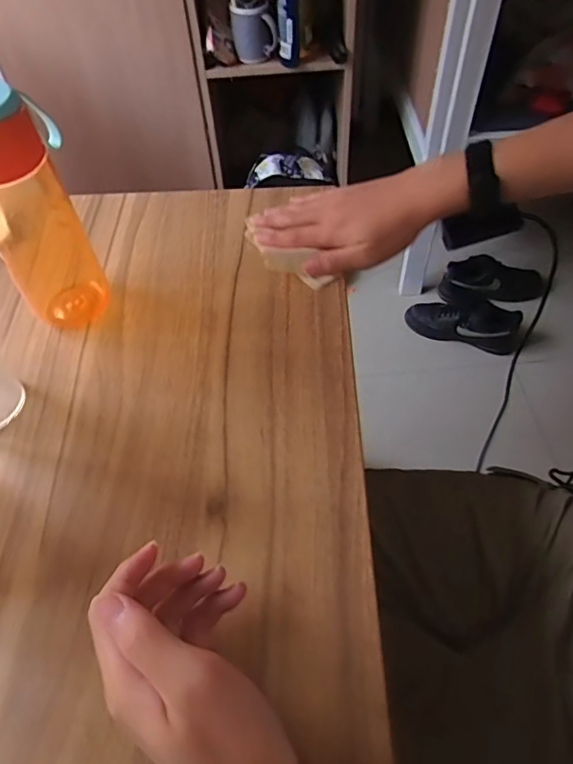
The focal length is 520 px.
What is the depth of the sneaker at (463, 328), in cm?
138.7
